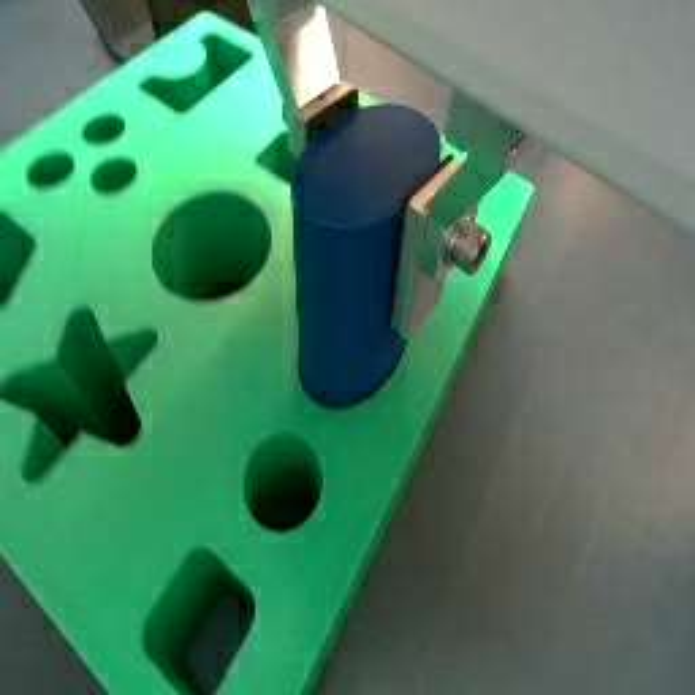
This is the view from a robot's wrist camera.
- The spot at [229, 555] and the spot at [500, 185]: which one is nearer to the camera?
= spot at [229, 555]
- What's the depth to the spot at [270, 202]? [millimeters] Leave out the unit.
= 201
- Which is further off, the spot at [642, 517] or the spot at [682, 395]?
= spot at [682, 395]
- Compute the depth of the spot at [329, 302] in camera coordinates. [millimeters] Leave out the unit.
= 125
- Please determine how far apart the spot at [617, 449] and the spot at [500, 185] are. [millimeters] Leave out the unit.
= 114
